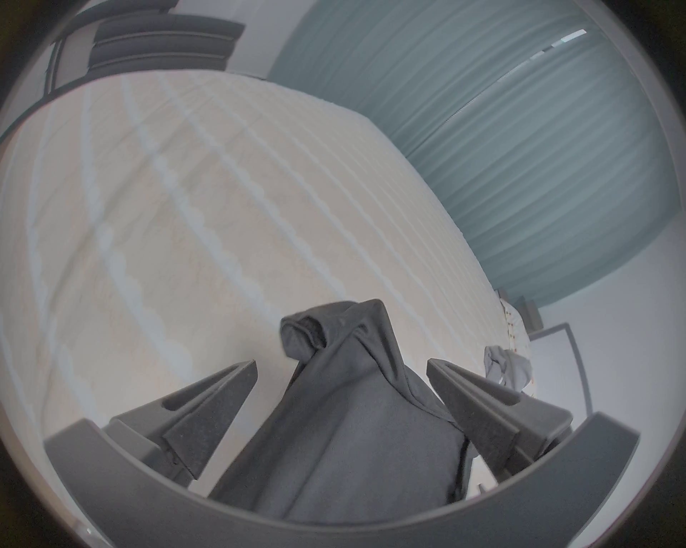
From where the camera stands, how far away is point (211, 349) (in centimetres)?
10.8

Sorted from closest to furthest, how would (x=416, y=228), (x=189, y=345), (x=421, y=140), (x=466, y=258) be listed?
1. (x=189, y=345)
2. (x=416, y=228)
3. (x=466, y=258)
4. (x=421, y=140)

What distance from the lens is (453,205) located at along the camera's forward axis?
1.182 m

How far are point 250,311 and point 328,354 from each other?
7.2 centimetres

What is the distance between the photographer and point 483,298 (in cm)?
67.5

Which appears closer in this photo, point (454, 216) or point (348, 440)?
point (348, 440)

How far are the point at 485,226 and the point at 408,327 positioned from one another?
1.364 metres

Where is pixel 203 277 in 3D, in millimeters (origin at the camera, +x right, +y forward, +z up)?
(-108, 123, -3)

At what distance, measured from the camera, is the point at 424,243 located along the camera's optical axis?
1.421 ft

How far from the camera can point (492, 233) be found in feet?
3.682

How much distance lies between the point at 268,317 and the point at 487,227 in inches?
60.64

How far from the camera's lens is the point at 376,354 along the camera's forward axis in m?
0.182

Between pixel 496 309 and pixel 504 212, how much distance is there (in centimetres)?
71.8

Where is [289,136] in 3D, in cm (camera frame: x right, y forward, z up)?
(-9.6, 27.9, 24.7)

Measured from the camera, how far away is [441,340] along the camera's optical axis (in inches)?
11.76

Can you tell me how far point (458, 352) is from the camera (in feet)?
1.074

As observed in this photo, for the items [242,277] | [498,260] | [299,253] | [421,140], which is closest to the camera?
[242,277]

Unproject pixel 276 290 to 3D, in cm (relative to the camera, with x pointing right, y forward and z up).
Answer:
(-5.8, 15.8, -1.5)

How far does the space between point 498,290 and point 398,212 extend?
1538 millimetres

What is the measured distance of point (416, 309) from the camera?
284mm

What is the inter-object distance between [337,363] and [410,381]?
107mm

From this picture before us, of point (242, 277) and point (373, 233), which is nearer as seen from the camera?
point (242, 277)

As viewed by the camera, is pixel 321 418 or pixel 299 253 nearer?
pixel 321 418
